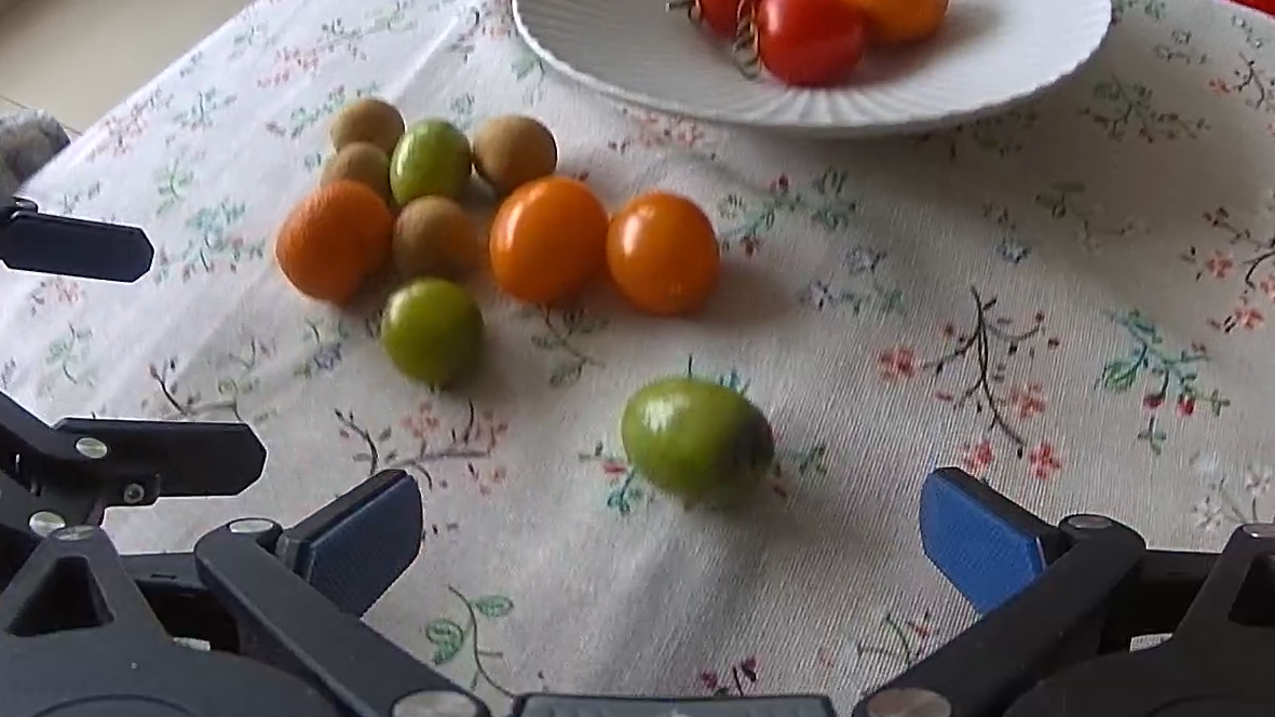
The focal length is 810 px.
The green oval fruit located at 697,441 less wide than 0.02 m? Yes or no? no
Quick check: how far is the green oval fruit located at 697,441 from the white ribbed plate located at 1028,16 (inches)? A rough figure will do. 8 in
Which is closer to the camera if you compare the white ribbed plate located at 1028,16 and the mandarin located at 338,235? the mandarin
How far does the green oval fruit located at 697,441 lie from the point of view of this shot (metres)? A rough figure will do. 0.16 m
